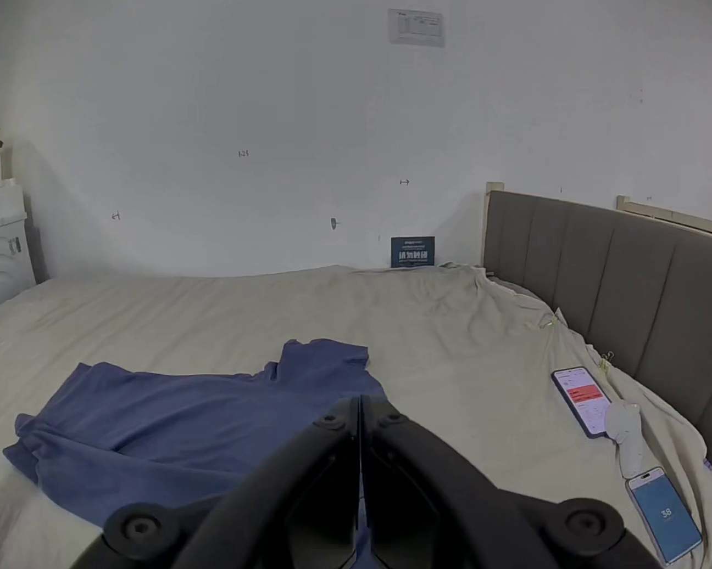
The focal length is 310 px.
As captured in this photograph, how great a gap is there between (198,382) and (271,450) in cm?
21.7

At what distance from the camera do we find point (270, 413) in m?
0.454

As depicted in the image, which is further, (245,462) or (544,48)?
(544,48)

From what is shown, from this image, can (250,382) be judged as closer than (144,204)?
Yes

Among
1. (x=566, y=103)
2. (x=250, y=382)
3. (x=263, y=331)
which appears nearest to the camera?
(x=250, y=382)

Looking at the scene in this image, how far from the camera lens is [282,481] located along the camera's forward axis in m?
0.062

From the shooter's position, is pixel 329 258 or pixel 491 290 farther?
pixel 329 258

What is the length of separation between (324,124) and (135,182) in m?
0.833

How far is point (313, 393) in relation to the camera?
0.500m

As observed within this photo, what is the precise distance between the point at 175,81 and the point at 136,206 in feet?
1.781

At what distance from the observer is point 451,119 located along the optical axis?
3.455 ft

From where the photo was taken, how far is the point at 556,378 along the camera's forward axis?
474 mm

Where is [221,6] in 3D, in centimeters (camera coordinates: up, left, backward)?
(109.4, 55.4, -83.5)

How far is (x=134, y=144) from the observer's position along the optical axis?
1005mm

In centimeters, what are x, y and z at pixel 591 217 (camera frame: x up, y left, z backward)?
(13.6, -50.5, -53.3)

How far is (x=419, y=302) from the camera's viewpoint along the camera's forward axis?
0.851m

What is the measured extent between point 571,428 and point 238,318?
0.758 meters

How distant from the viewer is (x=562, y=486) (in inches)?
11.39

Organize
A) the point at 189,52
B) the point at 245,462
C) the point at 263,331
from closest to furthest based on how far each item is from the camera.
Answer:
1. the point at 245,462
2. the point at 263,331
3. the point at 189,52

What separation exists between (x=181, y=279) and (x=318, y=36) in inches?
42.02

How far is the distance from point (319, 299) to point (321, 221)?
1.283ft

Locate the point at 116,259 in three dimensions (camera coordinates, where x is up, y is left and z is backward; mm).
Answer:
(94, 1099, -1163)

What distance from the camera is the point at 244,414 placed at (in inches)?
17.67
